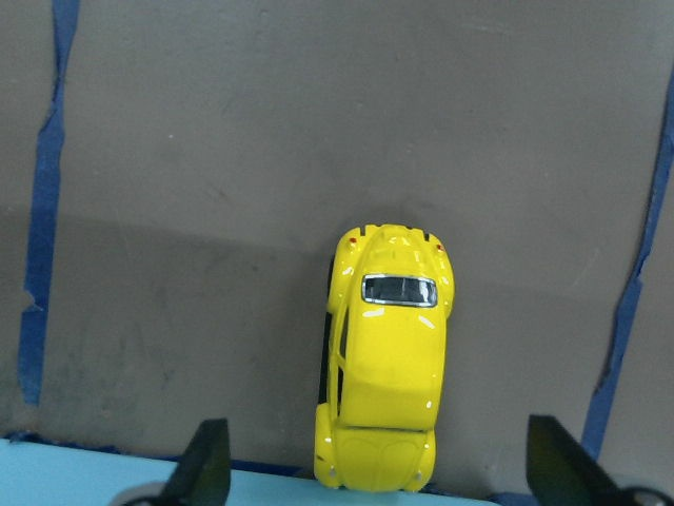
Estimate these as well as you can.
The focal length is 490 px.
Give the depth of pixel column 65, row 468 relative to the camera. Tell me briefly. Somewhere near 18 centimeters.
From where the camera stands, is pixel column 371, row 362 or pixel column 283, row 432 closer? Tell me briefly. pixel column 371, row 362
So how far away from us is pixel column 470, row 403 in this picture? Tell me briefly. 21 centimeters.
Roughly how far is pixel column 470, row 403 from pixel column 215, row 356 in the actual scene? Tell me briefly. It's about 11 centimeters.
